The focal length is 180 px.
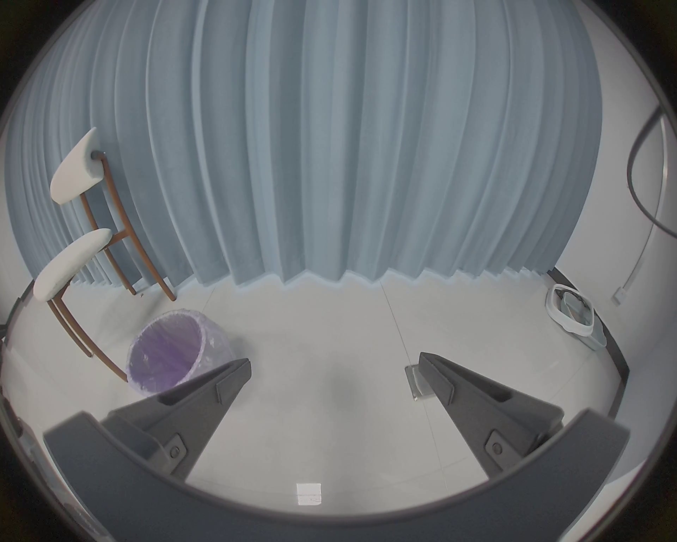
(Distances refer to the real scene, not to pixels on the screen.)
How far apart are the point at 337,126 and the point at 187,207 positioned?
24.13 inches

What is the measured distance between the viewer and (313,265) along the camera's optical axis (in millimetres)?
825

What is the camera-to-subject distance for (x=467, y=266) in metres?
0.867

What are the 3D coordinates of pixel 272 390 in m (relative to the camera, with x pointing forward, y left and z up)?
(0.459, 0.192, -0.350)

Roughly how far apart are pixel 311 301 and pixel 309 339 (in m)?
0.176

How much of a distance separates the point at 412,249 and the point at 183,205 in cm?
95.7

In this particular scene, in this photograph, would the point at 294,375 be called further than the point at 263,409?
Yes

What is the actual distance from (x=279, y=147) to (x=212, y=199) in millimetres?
281

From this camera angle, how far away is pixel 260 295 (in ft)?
2.448

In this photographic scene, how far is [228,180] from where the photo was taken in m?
0.527

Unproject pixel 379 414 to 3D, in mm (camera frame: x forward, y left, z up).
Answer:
(419, -117, -394)

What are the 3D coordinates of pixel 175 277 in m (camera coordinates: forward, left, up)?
(0.702, 0.785, -0.030)

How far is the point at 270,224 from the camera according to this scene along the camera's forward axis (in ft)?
2.115

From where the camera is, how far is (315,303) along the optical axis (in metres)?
0.731

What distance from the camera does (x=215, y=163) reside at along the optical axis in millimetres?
466

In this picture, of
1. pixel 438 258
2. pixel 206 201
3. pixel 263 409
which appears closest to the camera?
pixel 263 409

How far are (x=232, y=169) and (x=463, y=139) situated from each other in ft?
2.656

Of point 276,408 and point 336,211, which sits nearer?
point 276,408

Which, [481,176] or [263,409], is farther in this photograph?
[481,176]

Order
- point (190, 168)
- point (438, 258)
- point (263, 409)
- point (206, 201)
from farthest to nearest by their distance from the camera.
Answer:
1. point (438, 258)
2. point (206, 201)
3. point (190, 168)
4. point (263, 409)

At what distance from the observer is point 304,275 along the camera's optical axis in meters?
0.858

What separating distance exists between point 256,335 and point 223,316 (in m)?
0.184

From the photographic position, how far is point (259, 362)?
523mm
